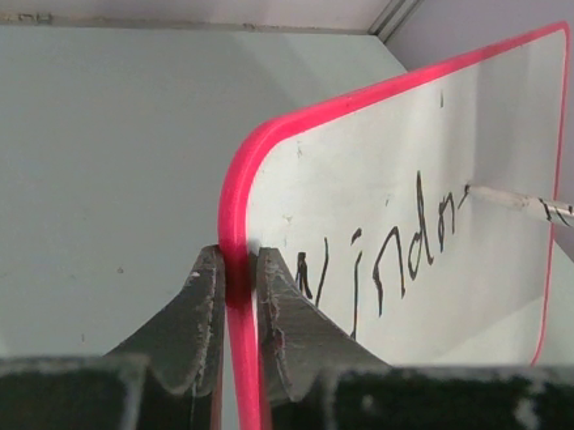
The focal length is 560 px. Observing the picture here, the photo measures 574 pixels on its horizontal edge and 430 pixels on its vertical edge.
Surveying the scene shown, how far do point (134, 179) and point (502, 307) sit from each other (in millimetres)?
281

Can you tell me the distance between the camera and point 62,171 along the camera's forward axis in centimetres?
40.8

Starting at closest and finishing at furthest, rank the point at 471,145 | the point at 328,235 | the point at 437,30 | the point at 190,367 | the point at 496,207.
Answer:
1. the point at 190,367
2. the point at 328,235
3. the point at 471,145
4. the point at 496,207
5. the point at 437,30

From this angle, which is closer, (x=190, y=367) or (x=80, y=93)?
(x=190, y=367)

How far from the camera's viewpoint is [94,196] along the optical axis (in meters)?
0.411

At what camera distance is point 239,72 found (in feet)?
2.026

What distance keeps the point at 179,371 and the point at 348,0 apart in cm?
78.4

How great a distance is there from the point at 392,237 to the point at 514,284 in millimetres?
181

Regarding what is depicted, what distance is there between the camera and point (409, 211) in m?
0.225

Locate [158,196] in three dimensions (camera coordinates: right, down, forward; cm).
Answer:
(-10.3, -1.5, 44.5)

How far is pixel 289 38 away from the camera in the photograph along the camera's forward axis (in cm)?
72.2

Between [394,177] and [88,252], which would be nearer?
[394,177]

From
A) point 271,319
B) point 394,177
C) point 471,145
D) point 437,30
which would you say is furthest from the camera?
point 437,30

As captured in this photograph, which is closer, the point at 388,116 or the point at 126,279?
the point at 388,116

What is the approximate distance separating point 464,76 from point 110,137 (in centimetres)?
30.9

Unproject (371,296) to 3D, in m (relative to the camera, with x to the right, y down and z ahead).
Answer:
(0.031, 0.030, 0.211)

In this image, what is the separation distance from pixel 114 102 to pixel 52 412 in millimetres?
484

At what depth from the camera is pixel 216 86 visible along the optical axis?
0.576 m

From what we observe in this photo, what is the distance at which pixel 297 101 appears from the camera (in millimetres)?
634

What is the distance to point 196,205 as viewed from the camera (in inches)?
18.12

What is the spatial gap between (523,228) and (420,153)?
0.166 metres

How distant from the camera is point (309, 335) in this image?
89 millimetres

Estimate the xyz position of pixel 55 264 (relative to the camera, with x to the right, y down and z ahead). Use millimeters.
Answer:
(-152, 33, 361)
